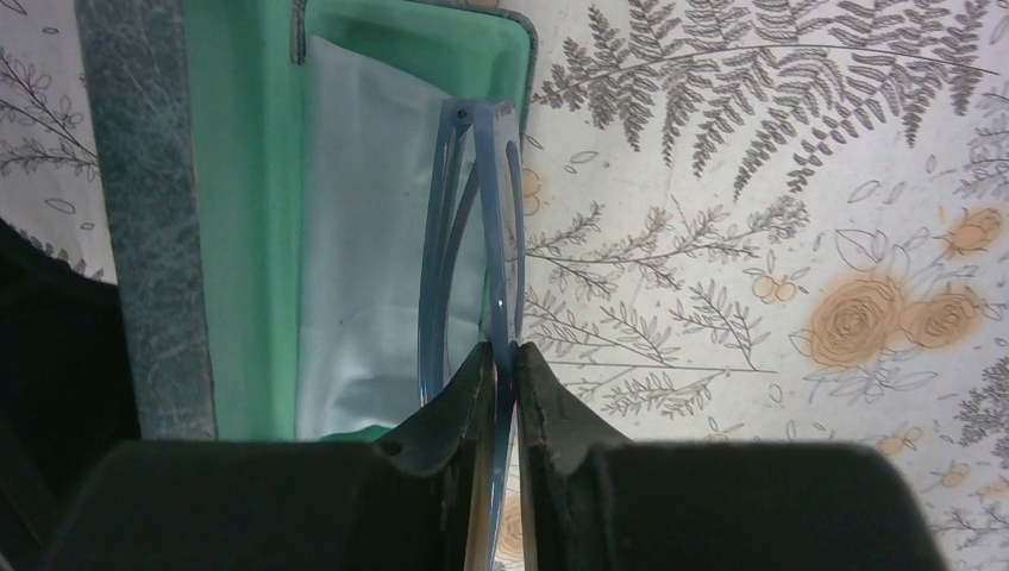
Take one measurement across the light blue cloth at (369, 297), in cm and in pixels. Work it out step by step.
Actual span ≈ 12.7 cm
Endpoints: (366, 426), (377, 62)
Apparent span = √((377 − 366)² + (426 − 62)²) = 364 px
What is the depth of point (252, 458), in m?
0.03
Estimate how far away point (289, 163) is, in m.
0.16
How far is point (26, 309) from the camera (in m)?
0.09
